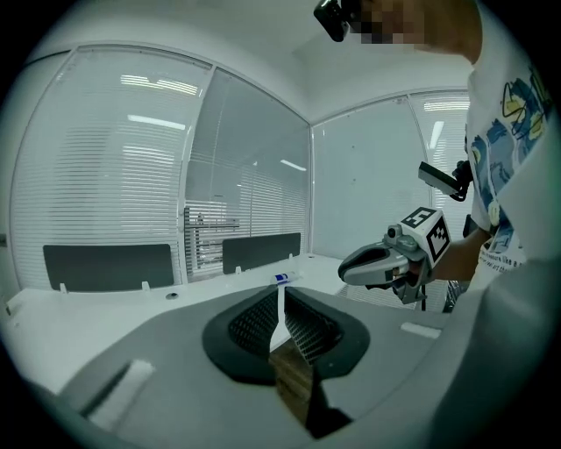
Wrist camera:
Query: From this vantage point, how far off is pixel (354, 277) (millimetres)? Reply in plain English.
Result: 186 millimetres, roughly.
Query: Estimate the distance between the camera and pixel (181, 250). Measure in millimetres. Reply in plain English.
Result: It's roughly 641 millimetres from the lens.
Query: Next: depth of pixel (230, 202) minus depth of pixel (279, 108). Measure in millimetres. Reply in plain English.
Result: Depth difference is -257 millimetres.
